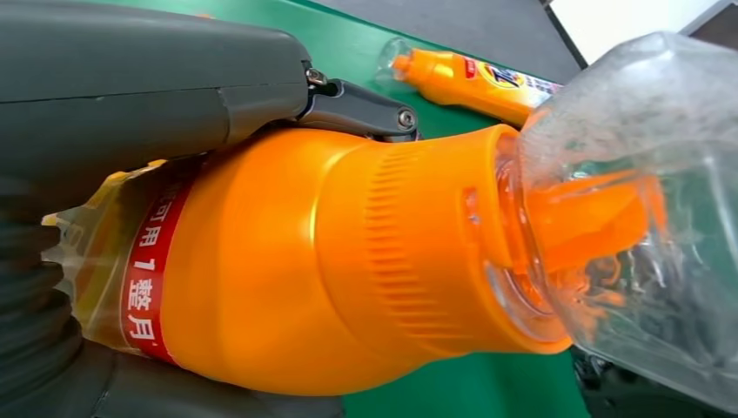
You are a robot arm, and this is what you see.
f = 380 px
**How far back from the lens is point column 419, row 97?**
45.3 centimeters

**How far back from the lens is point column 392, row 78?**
44.9 centimeters

